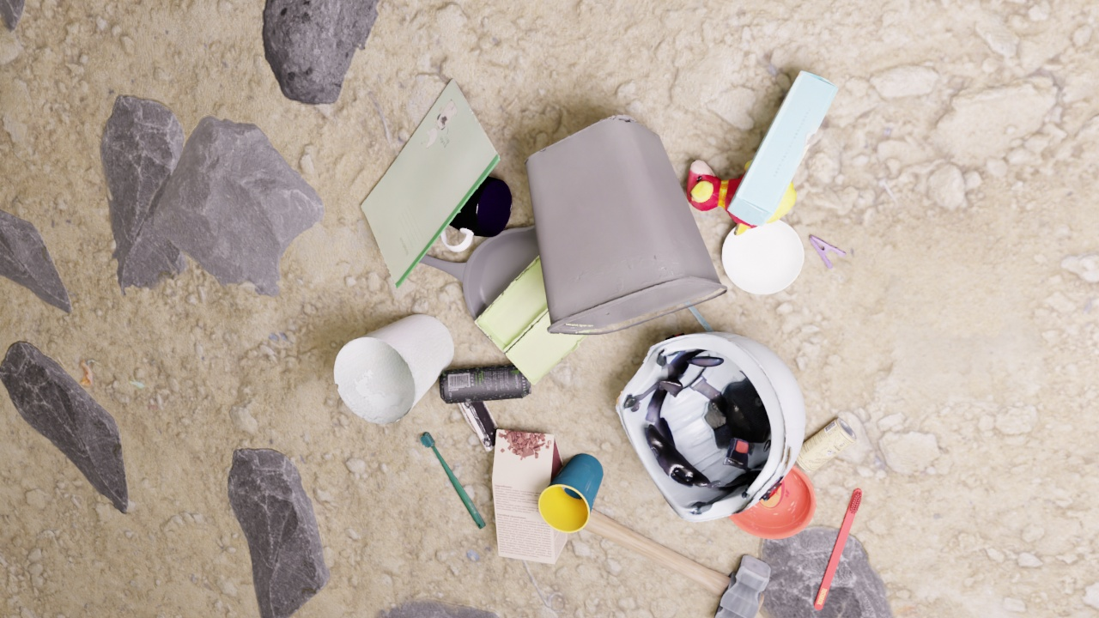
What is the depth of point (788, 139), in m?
0.92
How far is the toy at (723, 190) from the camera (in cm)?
100.8
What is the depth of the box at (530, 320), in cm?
114.1
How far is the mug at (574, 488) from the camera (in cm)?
118.7
